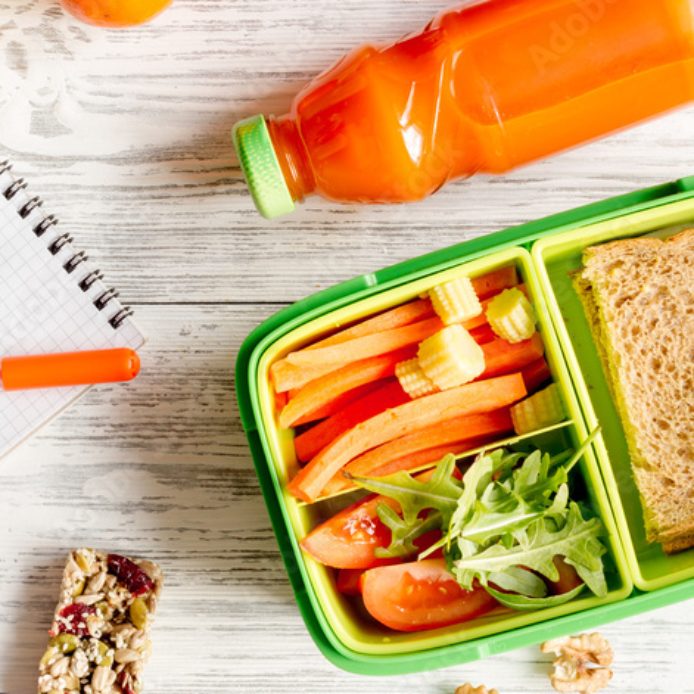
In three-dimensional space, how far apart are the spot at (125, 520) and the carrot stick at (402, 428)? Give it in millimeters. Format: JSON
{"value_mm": 110}
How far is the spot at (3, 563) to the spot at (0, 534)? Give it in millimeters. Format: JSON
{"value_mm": 11}
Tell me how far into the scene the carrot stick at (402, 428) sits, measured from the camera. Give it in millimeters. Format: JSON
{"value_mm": 457}
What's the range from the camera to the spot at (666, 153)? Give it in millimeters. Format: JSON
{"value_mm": 495}
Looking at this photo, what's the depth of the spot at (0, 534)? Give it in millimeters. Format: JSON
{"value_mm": 504}
